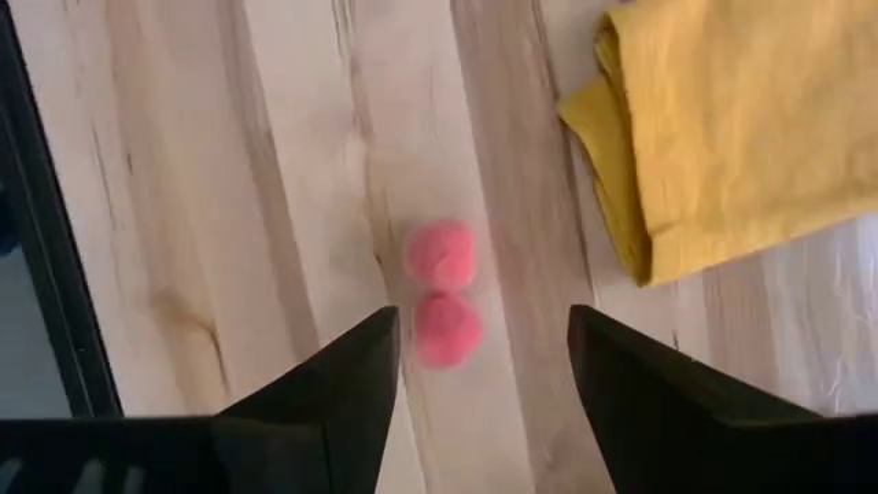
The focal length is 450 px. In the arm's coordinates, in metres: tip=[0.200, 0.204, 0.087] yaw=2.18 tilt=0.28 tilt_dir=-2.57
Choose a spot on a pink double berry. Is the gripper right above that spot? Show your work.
Pink double berry: pixel (441, 291)
Going straight down, the gripper lands at: (470, 276)
Gap right in the picture ≈ -0.012 m
Gap up in the picture ≈ -0.007 m
Picture right, in the arm's axes = (cos(yaw), sin(yaw)) = (cos(2.18), sin(2.18)) = (-0.572, 0.820)
Picture up, in the arm's axes = (-sin(yaw), cos(yaw)) = (-0.820, -0.572)
Move = gap right × picture right + gap up × picture up = -0.012 × (-0.572, 0.820) + (-0.007) × (-0.820, -0.572) = (0.013, -0.006) m
Goal = tip + move = (0.200, 0.204) + (0.013, -0.006) = (0.213, 0.198) m
Distance to move = √(0.013² + (-0.006)²) = 0.014 m
Lined up (within 0.02 m)? 0.014 < 0.02, so yes
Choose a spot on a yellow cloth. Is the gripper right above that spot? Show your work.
Yellow cloth: pixel (726, 124)
Going straight down, the gripper lands at: (470, 276)
Gap right in the picture ≈ 0.117 m
Gap up in the picture ≈ 0.067 m
Picture right, in the arm's axes = (cos(yaw), sin(yaw)) = (cos(2.18), sin(2.18)) = (-0.572, 0.820)
Picture up, in the arm's axes = (-sin(yaw), cos(yaw)) = (-0.820, -0.572)
Move = gap right × picture right + gap up × picture up = 0.117 × (-0.572, 0.820) + 0.067 × (-0.820, -0.572) = (-0.122, 0.058) m
Goal = tip + move = (0.200, 0.204) + (-0.122, 0.058) = (0.078, 0.262) m
Distance to move = √((-0.122)² + 0.058²) = 0.135 m
Lined up (within 0.02 m)? 0.135 ≥ 0.02, so no
